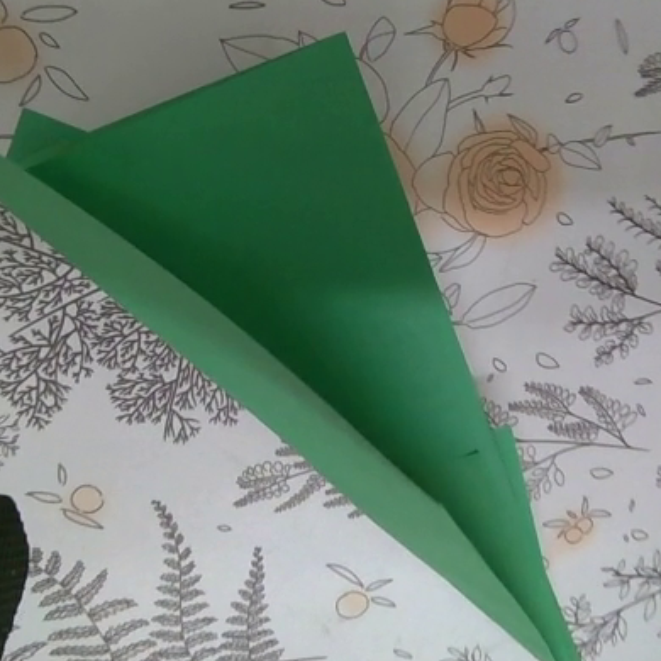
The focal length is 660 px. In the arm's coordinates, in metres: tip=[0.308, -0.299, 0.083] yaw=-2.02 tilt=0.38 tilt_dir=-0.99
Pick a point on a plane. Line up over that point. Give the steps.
Plane: pixel (292, 292)
Where the gripper would land: (294, 405)
Gap right in the picture ≈ 0.000 m
Gap up in the picture ≈ 0.025 m
Picture right, in the arm's axes = (cos(yaw), sin(yaw)) = (cos(-2.02), sin(-2.02)) = (-0.434, -0.901)
Picture up, in the arm's axes = (-sin(yaw), cos(yaw)) = (0.901, -0.434)
Move = gap right × picture right + gap up × picture up = 0.000 × (-0.434, -0.901) + 0.025 × (0.901, -0.434) = (0.023, -0.011) m
Target = tip + move = (0.308, -0.299) + (0.023, -0.011) = (0.331, -0.310) m
Length of the move = √(0.023² + (-0.011)²) = 0.025 m
Lined up already (within 0.02 m)? 0.025 ≥ 0.02, so no
